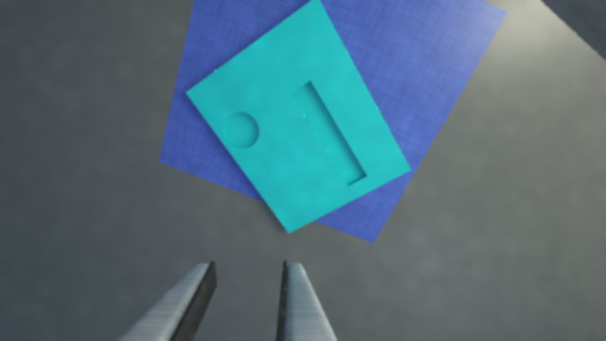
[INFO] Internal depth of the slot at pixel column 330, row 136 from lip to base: 8 mm
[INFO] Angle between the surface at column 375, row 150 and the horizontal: 0 degrees
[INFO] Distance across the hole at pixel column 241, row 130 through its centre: 40 mm
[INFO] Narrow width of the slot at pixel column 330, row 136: 24 mm
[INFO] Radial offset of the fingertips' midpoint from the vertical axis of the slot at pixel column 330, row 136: 36 mm
